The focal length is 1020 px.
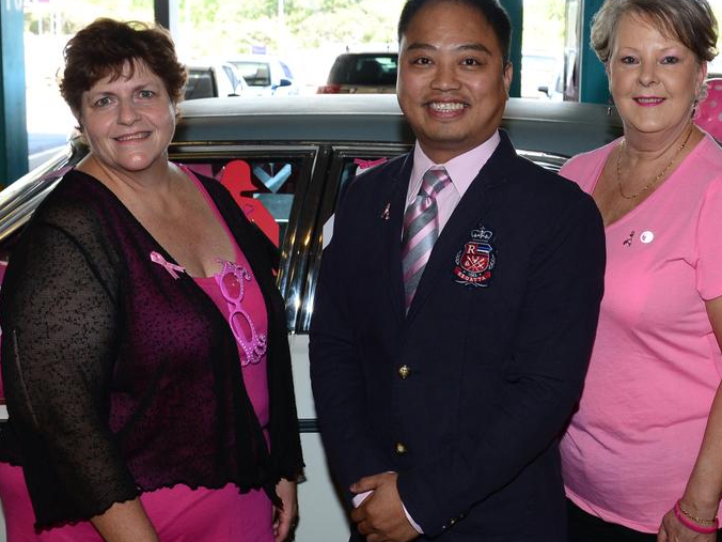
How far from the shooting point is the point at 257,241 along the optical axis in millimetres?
2049

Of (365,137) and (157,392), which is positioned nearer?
(157,392)

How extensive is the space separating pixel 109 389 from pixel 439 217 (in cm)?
63

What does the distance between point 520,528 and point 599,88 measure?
476 cm

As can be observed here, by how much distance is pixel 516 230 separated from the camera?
1644 mm

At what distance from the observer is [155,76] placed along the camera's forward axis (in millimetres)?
1882

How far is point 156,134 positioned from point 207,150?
104cm

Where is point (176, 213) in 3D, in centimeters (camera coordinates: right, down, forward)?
(-34, -11, 193)

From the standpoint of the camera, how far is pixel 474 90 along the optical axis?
1.68 meters

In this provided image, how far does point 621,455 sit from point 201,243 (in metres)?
0.87

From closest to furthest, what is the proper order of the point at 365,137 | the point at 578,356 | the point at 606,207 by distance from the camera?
the point at 578,356, the point at 606,207, the point at 365,137

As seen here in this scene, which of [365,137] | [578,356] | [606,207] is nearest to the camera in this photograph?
[578,356]

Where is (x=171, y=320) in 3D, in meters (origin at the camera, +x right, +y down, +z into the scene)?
(-0.32, 0.08, 1.77)

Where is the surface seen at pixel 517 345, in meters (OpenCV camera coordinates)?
(0.26, 0.12, 1.65)

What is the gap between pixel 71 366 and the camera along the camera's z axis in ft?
5.58

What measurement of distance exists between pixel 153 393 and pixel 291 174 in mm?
1223

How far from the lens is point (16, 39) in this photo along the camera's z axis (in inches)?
446

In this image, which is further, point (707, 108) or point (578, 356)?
point (707, 108)

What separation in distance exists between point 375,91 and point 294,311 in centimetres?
1055

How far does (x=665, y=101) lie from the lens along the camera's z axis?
1.81 meters

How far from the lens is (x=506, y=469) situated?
1.63m

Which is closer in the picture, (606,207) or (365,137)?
(606,207)

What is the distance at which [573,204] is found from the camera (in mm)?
1668
